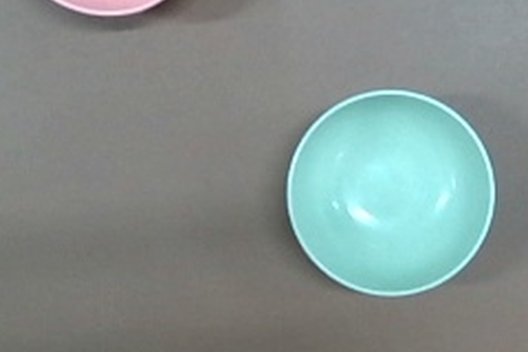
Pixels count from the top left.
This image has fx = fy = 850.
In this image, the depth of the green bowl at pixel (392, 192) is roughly 59.7 cm.
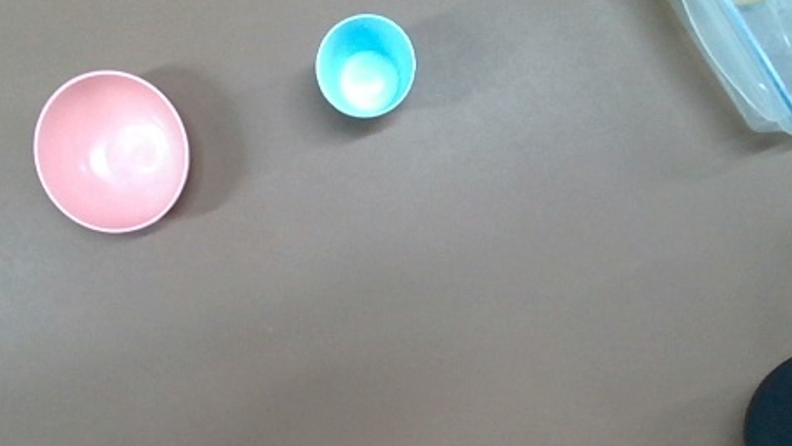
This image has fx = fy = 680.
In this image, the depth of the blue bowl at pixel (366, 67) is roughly 59.2 cm.
